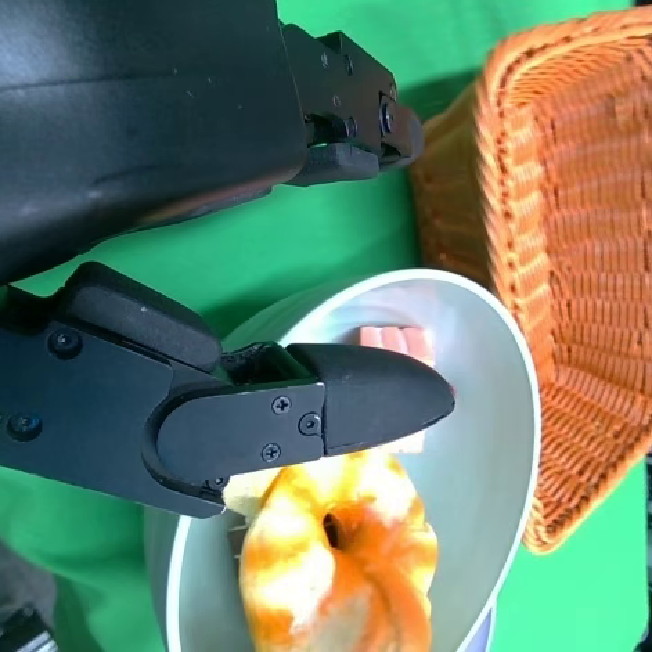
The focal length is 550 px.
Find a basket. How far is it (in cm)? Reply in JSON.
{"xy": [587, 237], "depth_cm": 38.2}
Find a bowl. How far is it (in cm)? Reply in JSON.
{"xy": [497, 404], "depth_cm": 26.7}
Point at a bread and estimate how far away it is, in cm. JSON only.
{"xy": [338, 576], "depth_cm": 21.4}
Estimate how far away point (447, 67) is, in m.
0.325
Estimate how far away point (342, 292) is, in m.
0.162
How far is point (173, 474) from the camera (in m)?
0.094
